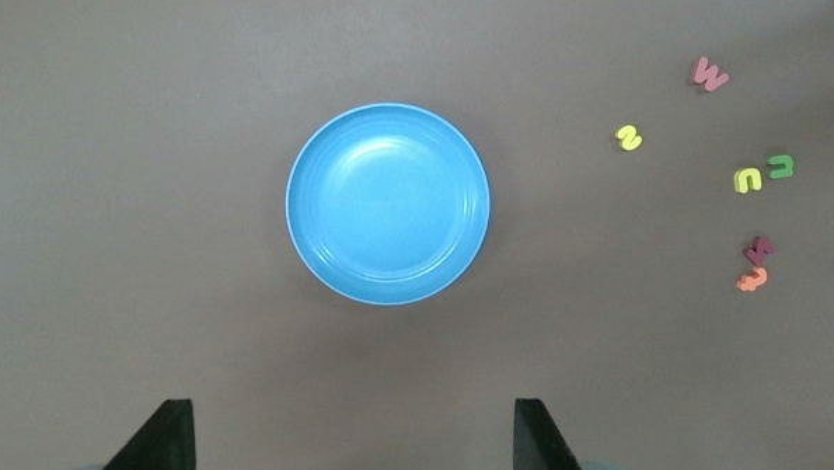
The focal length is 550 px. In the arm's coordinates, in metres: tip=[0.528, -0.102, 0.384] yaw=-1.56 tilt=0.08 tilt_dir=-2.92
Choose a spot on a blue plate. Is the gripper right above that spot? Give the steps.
Blue plate: pixel (387, 192)
Going straight down, the gripper lands at: (373, 205)
Gap right in the image ≈ 0.014 m
Gap up in the image ≈ 0.012 m
Image right, in the arm's axes = (cos(yaw), sin(yaw)) = (cos(-1.56), sin(-1.56)) = (0.011, -1.000)
Image up, in the arm's axes = (-sin(yaw), cos(yaw)) = (1.000, 0.011)
Move = gap right * image right + gap up * image up = 0.014 * (0.011, -1.000) + 0.012 * (1.000, 0.011) = (0.012, -0.014) m
Target = tip + move = (0.528, -0.102) + (0.012, -0.014) = (0.540, -0.116) m
Distance to move = sqrt(0.012^2 + (-0.014)^2) = 0.018 m
Lined up (within 0.02 m)? 0.018 < 0.02, so yes
